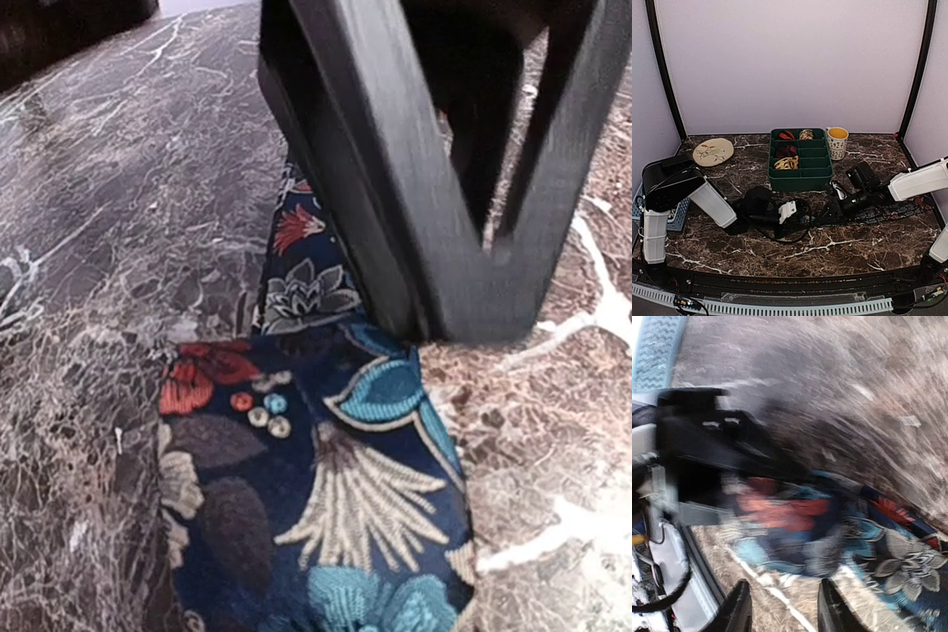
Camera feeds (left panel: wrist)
how far away is the spot at (11,623) from the camera in this shot -> That's 3.8 inches.
I'd like the distance from the camera to the spot at (595,16). -> Close to 2.4 inches.
Tell me the distance from the viewpoint to the spot at (124,177). -> The spot at (124,177) sits about 9.0 inches away.
Can you tell how far the spot at (155,410) is from the camera? -> Its depth is about 5.4 inches.
Compute the depth of the spot at (49,325) in camera coordinates. -> Roughly 6.6 inches.
